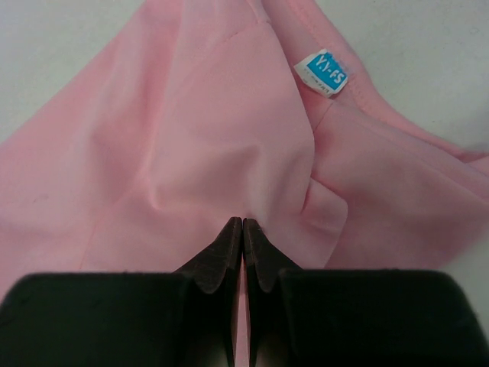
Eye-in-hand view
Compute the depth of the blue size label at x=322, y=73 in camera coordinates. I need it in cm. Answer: 16.3 cm from the camera.
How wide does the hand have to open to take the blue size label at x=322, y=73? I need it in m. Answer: Maybe 0.021 m.
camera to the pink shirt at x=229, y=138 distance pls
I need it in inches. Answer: Depth: 6.1 in.
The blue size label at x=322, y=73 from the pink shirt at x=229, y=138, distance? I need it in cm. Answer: Best guess: 6.3 cm.
